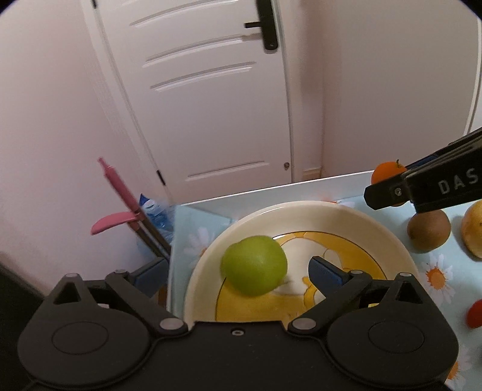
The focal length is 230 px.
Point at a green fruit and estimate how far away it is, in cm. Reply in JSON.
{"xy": [254, 265], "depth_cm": 17.0}
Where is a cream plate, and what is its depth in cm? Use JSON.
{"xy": [346, 217], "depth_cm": 20.7}
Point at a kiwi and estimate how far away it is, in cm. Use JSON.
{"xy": [429, 230], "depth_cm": 17.3}
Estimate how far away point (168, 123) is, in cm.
103.5
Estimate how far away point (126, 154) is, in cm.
100.1
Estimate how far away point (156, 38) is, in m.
0.722
